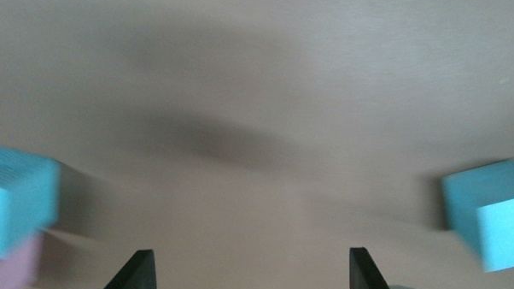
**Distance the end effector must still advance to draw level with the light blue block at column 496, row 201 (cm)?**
I'd say 8.4 cm.

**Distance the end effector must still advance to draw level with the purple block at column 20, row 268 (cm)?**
I'd say 13.9 cm.

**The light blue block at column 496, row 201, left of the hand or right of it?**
My answer: right.

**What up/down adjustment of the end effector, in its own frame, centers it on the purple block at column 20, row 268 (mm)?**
Move 85 mm down.

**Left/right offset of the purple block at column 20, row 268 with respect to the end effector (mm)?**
It comes to 229 mm left.

